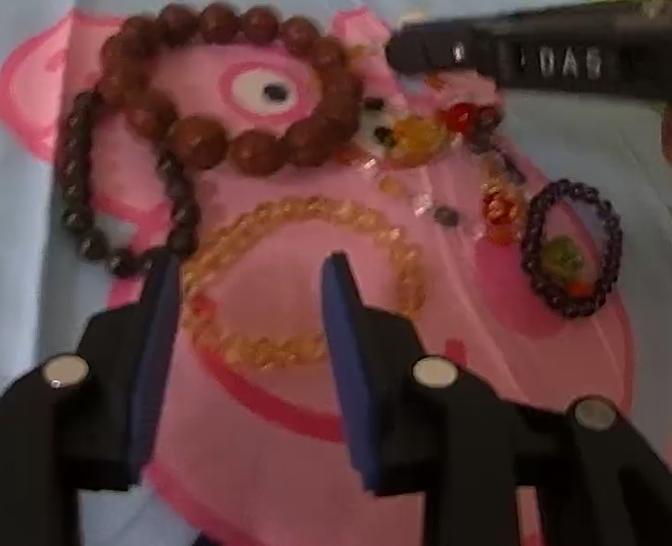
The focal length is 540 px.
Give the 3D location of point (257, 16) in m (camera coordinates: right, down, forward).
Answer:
(-0.029, -0.100, 0.195)

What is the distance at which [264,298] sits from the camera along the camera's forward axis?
0.149m

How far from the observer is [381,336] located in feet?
0.303

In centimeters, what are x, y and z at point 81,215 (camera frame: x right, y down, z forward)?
(-7.1, -1.4, 14.0)

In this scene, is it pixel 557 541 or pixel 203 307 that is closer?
pixel 557 541

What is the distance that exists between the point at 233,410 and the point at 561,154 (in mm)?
177

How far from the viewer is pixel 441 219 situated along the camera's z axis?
18.4 cm

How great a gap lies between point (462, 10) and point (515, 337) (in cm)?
19.4

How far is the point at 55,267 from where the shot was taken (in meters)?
0.132

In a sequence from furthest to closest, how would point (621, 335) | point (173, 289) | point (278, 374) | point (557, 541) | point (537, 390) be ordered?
point (621, 335) > point (537, 390) > point (278, 374) > point (173, 289) > point (557, 541)

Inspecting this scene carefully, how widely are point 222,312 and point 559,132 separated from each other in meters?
0.178

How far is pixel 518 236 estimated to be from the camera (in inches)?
7.50

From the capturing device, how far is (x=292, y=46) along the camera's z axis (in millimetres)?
198

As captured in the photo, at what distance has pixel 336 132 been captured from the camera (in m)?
0.174

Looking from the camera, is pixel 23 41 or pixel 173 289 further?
pixel 23 41

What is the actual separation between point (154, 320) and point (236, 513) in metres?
0.055

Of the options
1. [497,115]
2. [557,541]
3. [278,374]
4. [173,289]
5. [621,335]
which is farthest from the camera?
[497,115]

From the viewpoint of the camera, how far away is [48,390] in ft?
0.237

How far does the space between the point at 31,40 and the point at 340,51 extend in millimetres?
121

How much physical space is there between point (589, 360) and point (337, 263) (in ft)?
0.359

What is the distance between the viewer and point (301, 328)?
148 millimetres

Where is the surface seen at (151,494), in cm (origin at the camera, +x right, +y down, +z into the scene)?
(-4.0, 5.4, 11.4)
